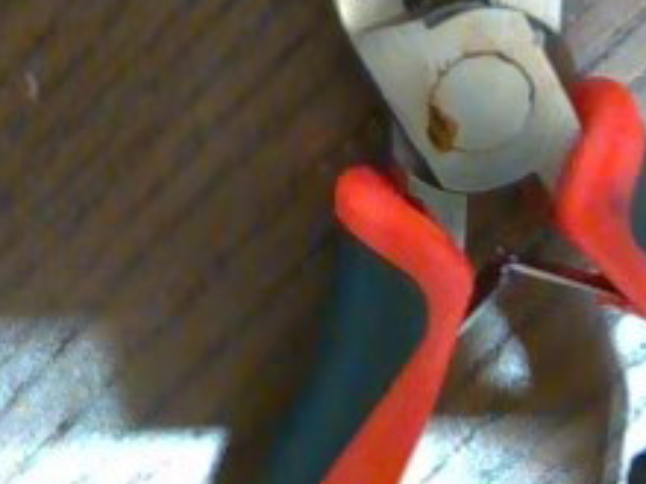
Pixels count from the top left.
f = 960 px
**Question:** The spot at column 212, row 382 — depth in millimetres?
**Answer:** 95 millimeters.

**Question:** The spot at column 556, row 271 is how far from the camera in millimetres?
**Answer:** 95 millimeters.

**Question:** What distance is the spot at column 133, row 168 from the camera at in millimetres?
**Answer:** 84 millimeters.

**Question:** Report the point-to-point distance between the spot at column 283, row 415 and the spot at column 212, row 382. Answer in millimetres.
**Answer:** 8 millimeters.

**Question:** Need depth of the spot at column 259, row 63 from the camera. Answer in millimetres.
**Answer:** 83 millimeters.

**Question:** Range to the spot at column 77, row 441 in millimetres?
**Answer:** 94 millimeters.

